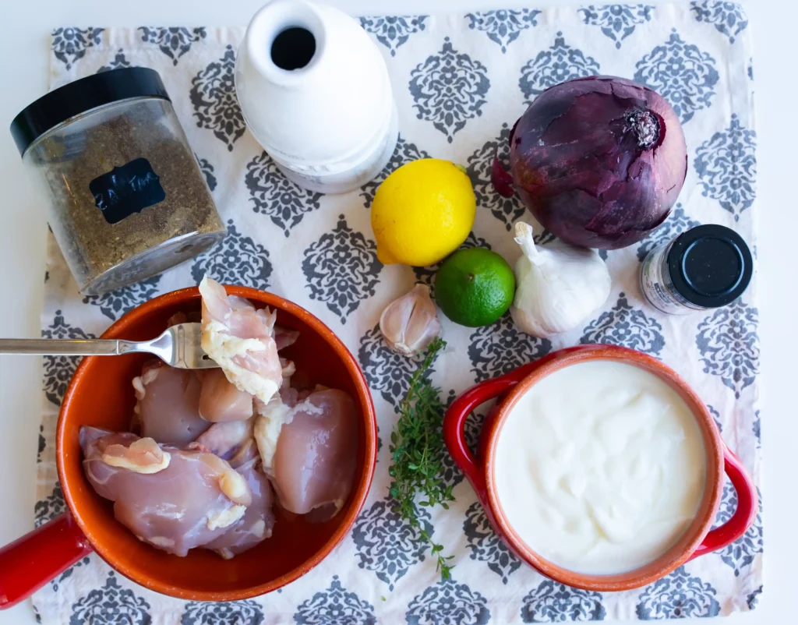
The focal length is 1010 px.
<question>Longest visible extent of the black jar lid located at (83, 100)? Use a full sentence.</question>
<answer>Measured along its longest side, the black jar lid located at (83, 100) is about 9.4 centimetres.</answer>
<question>the red onion located at (597, 160) how wide
Use a full sentence.</question>
<answer>From the image, the width of the red onion located at (597, 160) is estimated at 10.1 centimetres.</answer>
<question>Check the length of the thyme sprig located at (421, 455). Use a full sentence.</question>
<answer>Based on the photo, the length of the thyme sprig located at (421, 455) is estimated at 15.4 centimetres.</answer>
<question>Need depth of the thyme sprig located at (421, 455) from the camera. Use a full sentence.</question>
<answer>Along the camera's viewing axis, the thyme sprig located at (421, 455) is 64.3 centimetres out.</answer>
<question>Before I do anything, I need to know how wide the thyme sprig located at (421, 455) is. Use a full sentence.</question>
<answer>The breadth of the thyme sprig located at (421, 455) is about 3.4 centimetres.</answer>
